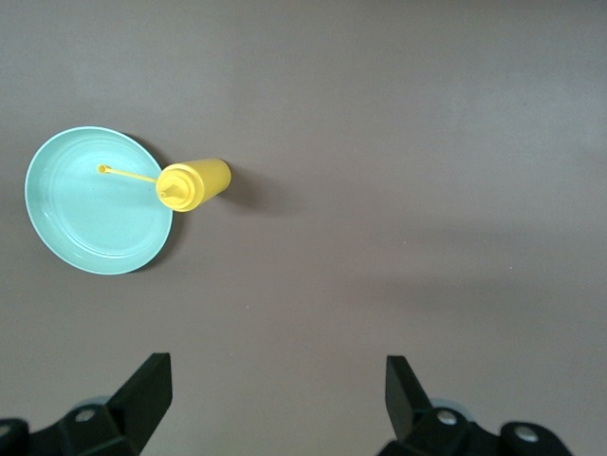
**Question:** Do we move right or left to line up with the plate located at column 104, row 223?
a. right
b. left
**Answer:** b

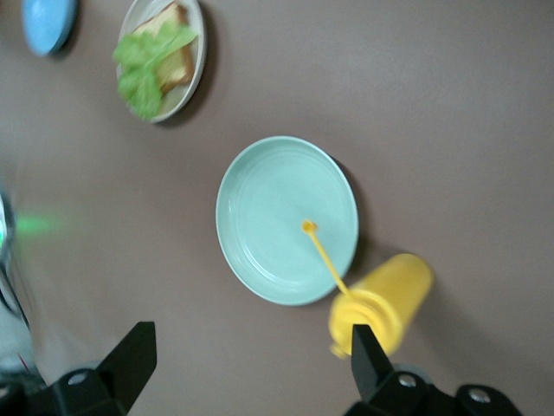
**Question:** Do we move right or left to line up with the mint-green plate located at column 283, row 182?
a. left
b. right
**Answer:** b

